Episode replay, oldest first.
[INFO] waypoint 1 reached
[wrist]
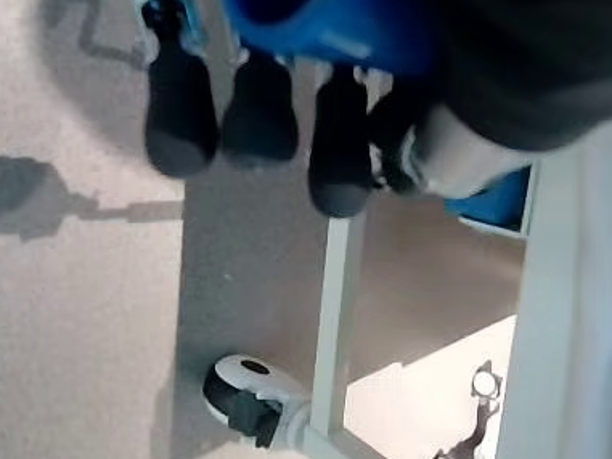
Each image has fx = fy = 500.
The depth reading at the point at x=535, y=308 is 10.9 inches.
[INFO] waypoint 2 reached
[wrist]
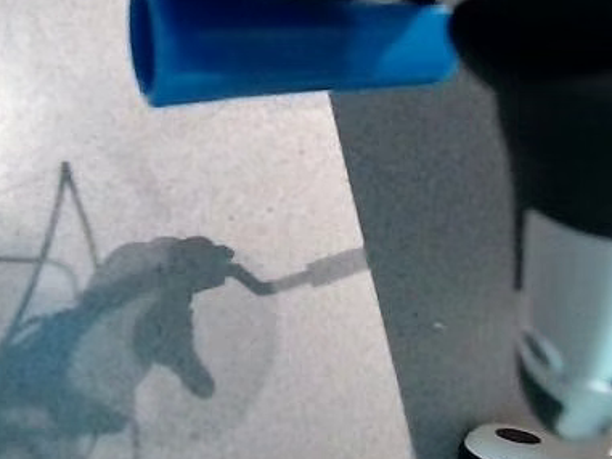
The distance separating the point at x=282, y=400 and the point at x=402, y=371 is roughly 5.1 inches.
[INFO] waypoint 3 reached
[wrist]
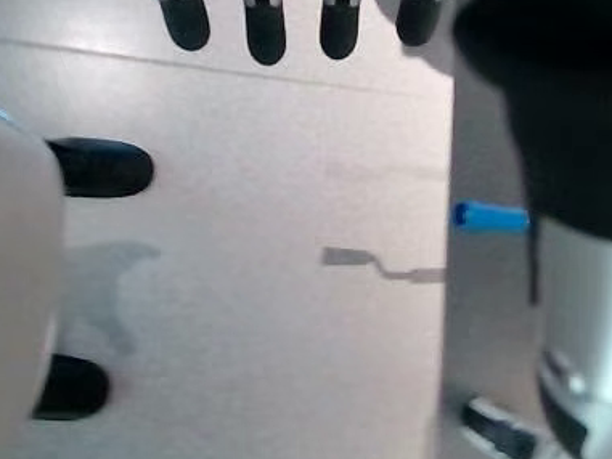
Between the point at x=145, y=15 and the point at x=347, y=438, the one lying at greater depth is the point at x=347, y=438.
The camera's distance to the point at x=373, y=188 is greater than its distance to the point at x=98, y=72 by 5.6 inches.
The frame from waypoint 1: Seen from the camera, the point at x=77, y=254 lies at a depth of 21.5 inches.
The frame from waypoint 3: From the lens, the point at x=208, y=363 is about 25.5 inches away.
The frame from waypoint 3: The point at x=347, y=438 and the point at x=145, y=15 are 24.7 inches apart.
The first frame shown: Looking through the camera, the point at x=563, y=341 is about 10.4 inches away.
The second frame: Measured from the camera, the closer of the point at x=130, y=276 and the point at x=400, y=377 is the point at x=130, y=276.
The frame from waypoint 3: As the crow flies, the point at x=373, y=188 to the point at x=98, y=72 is 15.4 inches.
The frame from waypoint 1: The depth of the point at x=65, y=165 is 20.7 inches.
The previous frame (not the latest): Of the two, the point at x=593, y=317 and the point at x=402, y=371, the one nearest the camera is the point at x=593, y=317.
